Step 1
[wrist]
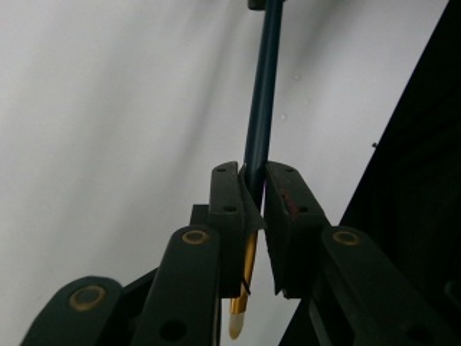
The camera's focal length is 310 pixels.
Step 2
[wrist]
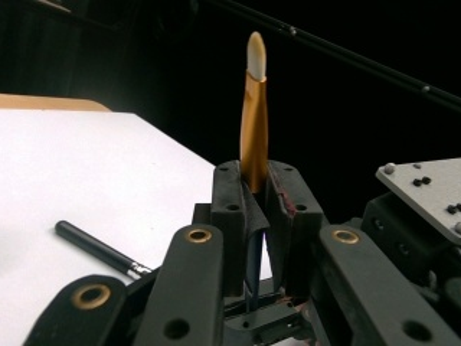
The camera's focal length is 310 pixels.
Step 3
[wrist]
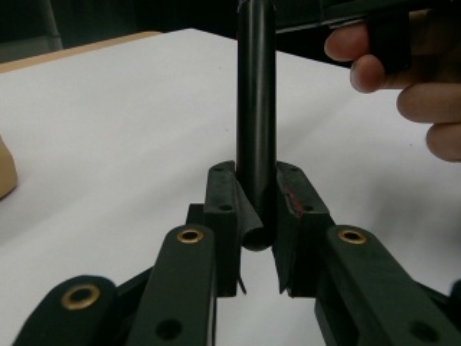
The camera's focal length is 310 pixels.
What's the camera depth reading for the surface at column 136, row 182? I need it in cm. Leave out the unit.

21.7

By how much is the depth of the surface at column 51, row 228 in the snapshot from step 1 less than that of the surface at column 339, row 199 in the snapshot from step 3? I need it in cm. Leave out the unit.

5.7

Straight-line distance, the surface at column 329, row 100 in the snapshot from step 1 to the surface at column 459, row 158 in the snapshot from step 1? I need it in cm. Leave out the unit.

16.0

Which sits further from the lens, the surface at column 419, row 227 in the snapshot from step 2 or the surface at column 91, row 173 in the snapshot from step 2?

surface at column 91, row 173 in the snapshot from step 2

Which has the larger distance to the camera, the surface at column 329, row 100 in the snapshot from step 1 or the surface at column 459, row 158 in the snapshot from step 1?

surface at column 459, row 158 in the snapshot from step 1

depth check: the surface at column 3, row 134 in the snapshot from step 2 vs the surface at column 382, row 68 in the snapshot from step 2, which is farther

surface at column 382, row 68 in the snapshot from step 2

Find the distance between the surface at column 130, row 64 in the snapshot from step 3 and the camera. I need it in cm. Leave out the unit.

40.4

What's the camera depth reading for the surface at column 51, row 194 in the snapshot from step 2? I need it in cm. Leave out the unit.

29.9

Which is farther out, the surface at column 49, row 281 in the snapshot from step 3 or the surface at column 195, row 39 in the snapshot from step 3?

surface at column 195, row 39 in the snapshot from step 3

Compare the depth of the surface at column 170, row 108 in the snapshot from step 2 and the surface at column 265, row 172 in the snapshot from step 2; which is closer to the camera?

surface at column 265, row 172 in the snapshot from step 2

